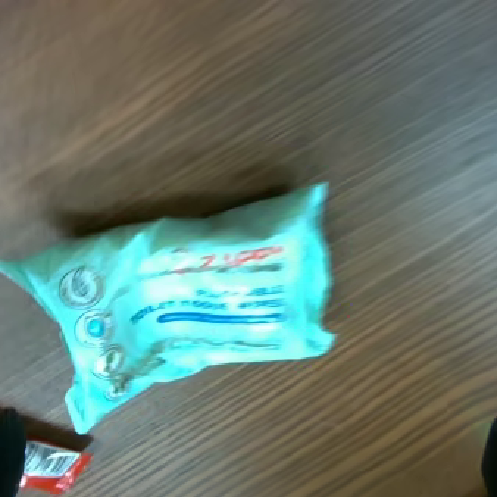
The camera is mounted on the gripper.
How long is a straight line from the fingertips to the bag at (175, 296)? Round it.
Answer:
~4 in
